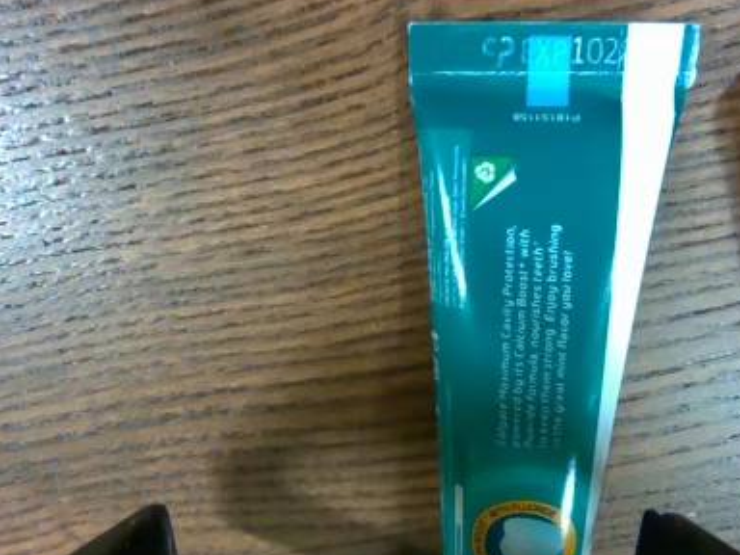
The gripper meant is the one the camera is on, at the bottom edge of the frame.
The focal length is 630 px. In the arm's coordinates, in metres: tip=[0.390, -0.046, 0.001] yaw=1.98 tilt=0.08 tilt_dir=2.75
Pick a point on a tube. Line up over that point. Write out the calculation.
Tube: at (546, 114)
Where the gripper would land: (417, 493)
Offset right in the picture: about 0.014 m
Offset up in the picture: about 0.062 m
Picture right, in the arm's axes = (cos(yaw), sin(yaw)) = (cos(1.98), sin(1.98)) = (-0.398, 0.917)
Picture up, in the arm's axes = (-sin(yaw), cos(yaw)) = (-0.917, -0.398)
Move = offset right * picture right + offset up * picture up = 0.014 * (-0.398, 0.917) + 0.062 * (-0.917, -0.398) = (-0.062, -0.012) m
Goal = tip + move = (0.390, -0.046) + (-0.062, -0.012) = (0.328, -0.058) m
Length of the move = sqrt((-0.062)^2 + (-0.012)^2) = 0.063 m
Lined up already (within 0.02 m)? 0.063 >= 0.02, so no
